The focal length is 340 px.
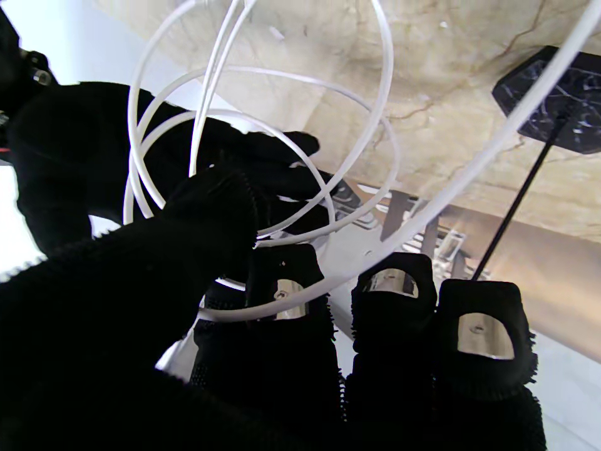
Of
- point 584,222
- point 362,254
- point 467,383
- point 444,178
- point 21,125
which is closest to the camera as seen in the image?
point 467,383

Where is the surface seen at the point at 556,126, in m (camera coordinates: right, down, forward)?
(0.174, -0.067, 0.226)

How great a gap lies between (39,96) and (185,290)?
185 millimetres

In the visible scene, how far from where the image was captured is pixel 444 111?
0.33 metres

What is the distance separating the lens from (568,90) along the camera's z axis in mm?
201

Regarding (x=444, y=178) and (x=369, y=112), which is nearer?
(x=369, y=112)

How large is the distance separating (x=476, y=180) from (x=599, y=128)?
227 millimetres

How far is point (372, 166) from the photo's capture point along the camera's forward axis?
643 mm

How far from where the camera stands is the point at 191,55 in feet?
2.02

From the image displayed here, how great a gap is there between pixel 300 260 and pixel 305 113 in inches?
19.70

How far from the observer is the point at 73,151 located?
7.22 inches

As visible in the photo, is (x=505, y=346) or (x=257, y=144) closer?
(x=505, y=346)

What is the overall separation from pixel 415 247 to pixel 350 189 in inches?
11.84

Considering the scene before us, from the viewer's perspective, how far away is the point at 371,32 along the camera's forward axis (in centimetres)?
28.5

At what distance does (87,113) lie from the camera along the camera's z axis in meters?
0.19

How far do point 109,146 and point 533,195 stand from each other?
1.380 feet

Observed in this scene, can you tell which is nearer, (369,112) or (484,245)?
(369,112)

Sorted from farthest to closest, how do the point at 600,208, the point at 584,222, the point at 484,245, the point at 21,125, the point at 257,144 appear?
the point at 484,245
the point at 584,222
the point at 600,208
the point at 257,144
the point at 21,125

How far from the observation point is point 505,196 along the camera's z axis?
0.43 m

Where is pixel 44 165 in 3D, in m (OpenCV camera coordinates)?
(-0.129, -0.030, 0.178)

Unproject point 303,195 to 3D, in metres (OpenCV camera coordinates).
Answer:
(0.002, -0.019, 0.227)

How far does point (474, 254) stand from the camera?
0.55 metres

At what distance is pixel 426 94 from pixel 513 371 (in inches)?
12.04
